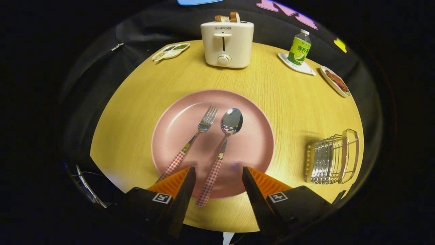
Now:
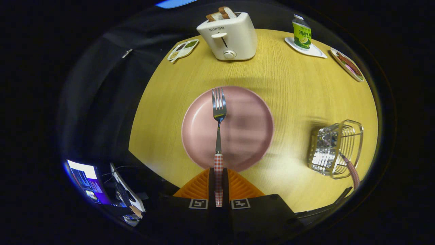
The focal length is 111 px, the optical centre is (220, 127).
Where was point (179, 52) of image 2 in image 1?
[166, 53]
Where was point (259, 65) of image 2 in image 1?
[251, 75]
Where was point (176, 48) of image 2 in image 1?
[164, 49]
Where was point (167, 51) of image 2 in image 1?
[153, 52]
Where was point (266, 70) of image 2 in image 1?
[259, 81]
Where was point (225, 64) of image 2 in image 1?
[215, 70]
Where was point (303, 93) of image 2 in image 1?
[296, 108]
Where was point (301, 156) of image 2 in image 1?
[298, 171]
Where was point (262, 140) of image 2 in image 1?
[258, 157]
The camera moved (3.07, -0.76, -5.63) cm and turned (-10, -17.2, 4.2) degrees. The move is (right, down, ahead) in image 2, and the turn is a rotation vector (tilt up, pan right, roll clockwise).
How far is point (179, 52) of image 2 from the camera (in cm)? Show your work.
Same point in image 1: (166, 53)
Lens distortion: too large to triangulate
Estimated depth ~ 37.3 cm
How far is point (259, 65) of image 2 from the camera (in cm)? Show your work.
Same point in image 1: (251, 75)
Lens distortion: too large to triangulate
Estimated depth ~ 24.9 cm
